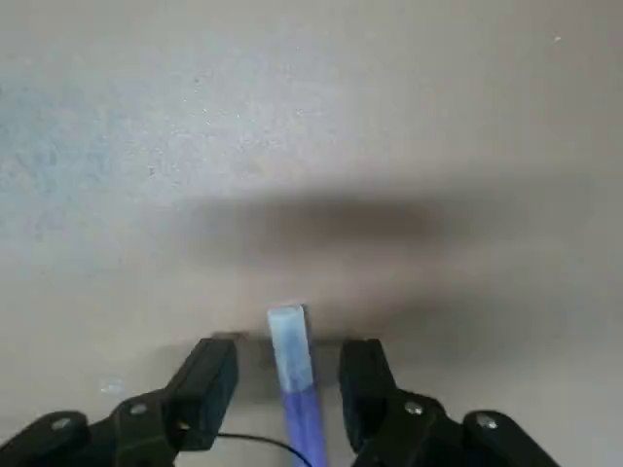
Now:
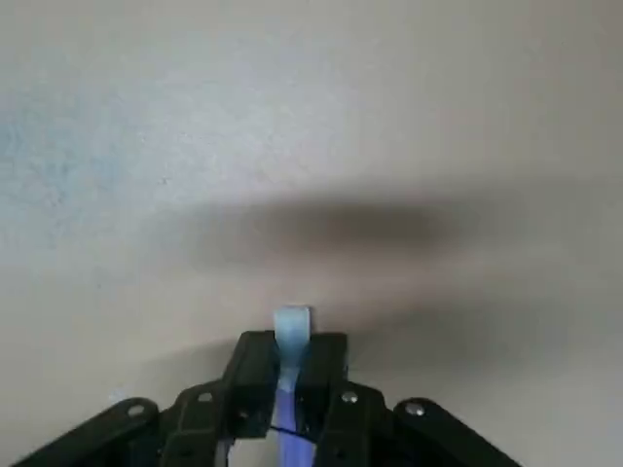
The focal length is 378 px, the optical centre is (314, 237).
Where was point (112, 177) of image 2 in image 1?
[102, 170]
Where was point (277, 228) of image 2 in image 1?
[272, 225]
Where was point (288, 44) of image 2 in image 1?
[286, 35]
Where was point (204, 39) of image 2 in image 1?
[200, 28]
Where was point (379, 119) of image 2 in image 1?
[378, 115]
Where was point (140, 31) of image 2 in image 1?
[133, 18]
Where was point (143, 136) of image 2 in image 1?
[135, 128]
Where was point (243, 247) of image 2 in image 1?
[237, 244]
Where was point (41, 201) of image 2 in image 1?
[27, 193]
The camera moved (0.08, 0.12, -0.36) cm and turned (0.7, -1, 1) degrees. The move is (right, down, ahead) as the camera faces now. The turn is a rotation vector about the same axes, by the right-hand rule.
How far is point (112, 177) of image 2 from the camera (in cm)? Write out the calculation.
Match in image 1: (102, 170)
Lens distortion: small
With the camera's turn undone = (102, 170) rotated by (-0.7, 1, -1) degrees = (110, 179)
Shift in x = 110 - 112 = -2 px, too small to triangulate
Estimated depth ≈ 16.2 cm
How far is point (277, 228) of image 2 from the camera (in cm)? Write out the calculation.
Match in image 1: (272, 225)
Lens distortion: small
With the camera's turn undone = (272, 225) rotated by (-0.7, 1, -1) degrees = (279, 230)
Shift in x = 279 - 277 = 2 px, too small to triangulate
Estimated depth ≈ 16.5 cm
